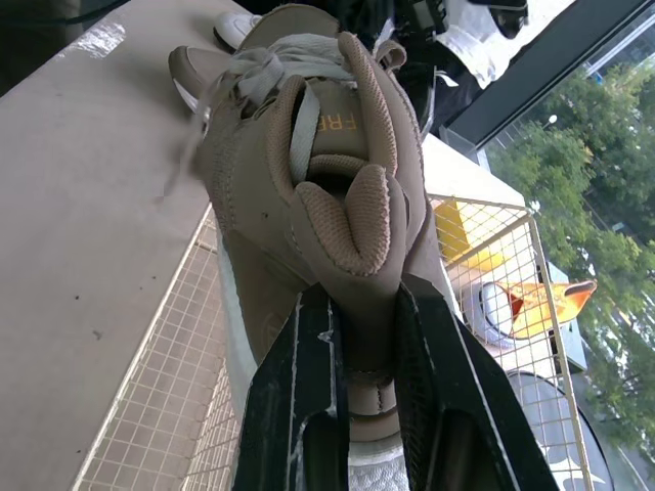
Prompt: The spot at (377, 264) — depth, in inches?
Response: 2.9

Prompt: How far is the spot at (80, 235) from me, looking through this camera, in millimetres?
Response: 342

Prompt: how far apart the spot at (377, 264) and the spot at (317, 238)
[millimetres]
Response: 12

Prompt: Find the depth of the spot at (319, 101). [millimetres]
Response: 114

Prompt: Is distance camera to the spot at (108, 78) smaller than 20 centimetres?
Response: No.

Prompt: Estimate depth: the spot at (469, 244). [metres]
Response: 0.519

